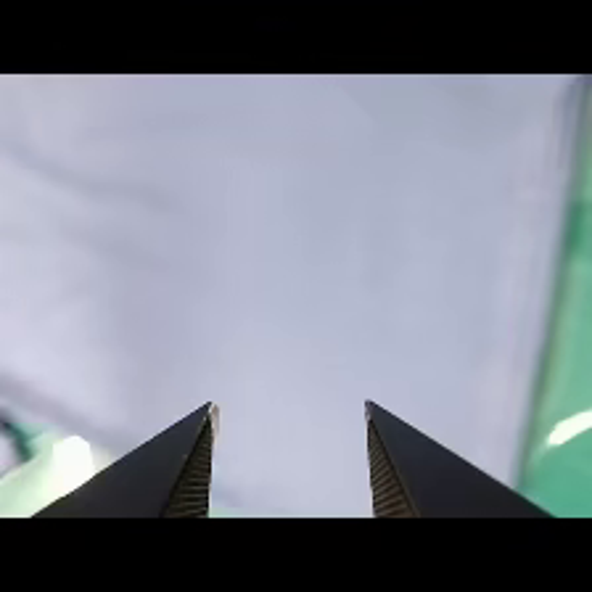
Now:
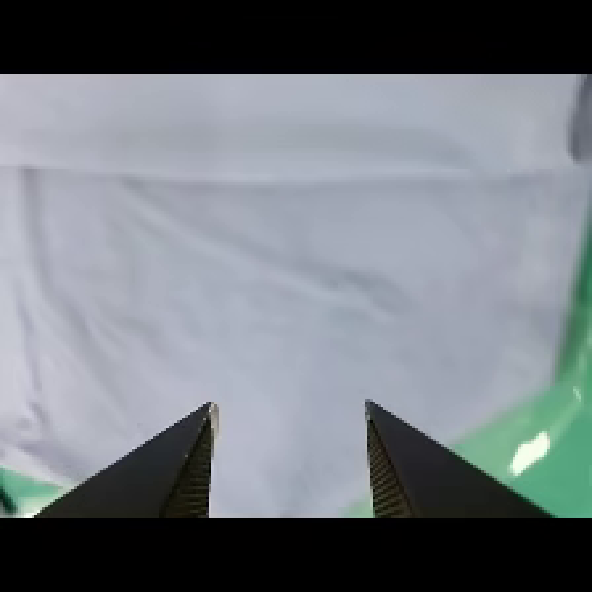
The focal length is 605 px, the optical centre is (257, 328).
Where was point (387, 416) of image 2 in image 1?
on the gripper
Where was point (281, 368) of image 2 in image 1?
[291, 416]
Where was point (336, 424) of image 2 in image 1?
[339, 472]
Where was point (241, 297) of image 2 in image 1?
[258, 347]
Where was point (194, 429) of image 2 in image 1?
on the gripper
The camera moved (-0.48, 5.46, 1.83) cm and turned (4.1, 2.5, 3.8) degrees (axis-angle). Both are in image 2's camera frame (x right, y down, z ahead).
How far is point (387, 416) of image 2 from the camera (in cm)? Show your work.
In image 1: it moves with the camera, so can't triangulate
Estimated depth ≈ 16.1 cm
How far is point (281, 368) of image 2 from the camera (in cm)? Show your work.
In image 1: (291, 416)
Lens distortion: small
Without the rotation = (291, 416) rotated by (-4.1, -2.5, -3.8) degrees = (272, 459)
Disparity in y = 459 - 368 = 91 px
Pixels from centre = 459 - 328 = 131 px
Depth = (focal length · move down - pixels from centre · move ahead) / disparity = (605 · 5.46 - 131 · 1.83) / 91 = (3303.3 - 239.73) / 91 = 3063.57 / 91 = 33.7 cm
